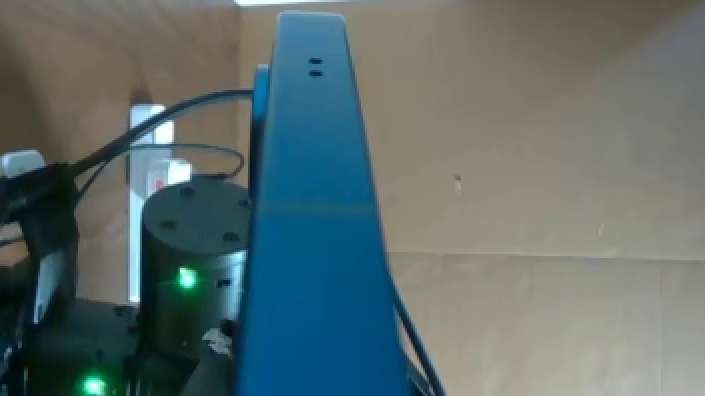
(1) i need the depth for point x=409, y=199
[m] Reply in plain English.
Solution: Measured from the camera, point x=409, y=199 is 1.060 m away.
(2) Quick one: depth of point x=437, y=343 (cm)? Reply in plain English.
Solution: The camera is separated from point x=437, y=343 by 107.1 cm.
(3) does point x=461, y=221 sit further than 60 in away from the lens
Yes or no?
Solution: no
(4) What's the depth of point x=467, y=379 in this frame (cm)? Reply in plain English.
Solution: Measured from the camera, point x=467, y=379 is 106.8 cm away.
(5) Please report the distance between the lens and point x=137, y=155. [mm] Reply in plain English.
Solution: The distance from the camera to point x=137, y=155 is 656 mm.
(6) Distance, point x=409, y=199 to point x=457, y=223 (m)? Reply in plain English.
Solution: The actual distance between point x=409, y=199 and point x=457, y=223 is close to 0.083 m.
